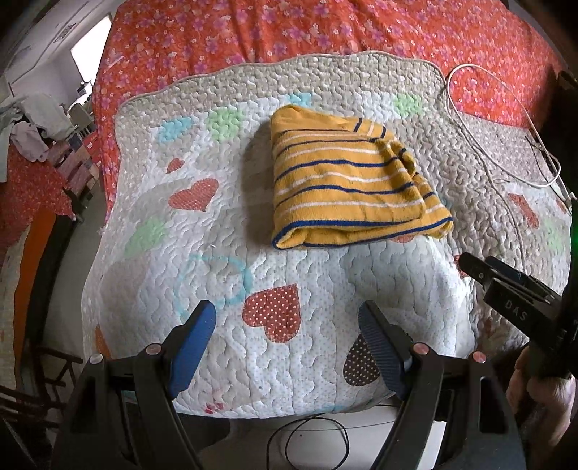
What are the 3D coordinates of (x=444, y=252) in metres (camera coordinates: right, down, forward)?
(0.238, 0.016, 0.274)

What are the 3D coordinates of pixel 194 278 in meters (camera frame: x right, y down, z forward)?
(-0.109, 0.043, 0.242)

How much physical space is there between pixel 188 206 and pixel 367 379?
344 mm

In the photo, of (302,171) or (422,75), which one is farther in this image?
(422,75)

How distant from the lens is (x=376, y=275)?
0.21 metres

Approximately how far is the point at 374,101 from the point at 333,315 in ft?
1.45

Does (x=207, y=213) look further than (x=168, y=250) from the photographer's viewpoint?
Yes

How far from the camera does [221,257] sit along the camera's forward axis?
25.1 cm

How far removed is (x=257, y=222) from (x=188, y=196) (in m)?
0.16

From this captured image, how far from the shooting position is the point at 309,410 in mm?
190

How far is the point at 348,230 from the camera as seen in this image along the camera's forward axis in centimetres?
20.7

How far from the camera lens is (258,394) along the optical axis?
7.53 inches

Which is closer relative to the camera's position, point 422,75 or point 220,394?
point 220,394

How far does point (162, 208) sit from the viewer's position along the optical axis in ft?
1.11

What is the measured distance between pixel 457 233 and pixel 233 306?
1.130ft

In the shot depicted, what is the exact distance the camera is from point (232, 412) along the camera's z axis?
0.641 feet

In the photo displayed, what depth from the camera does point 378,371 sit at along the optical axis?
0.18m
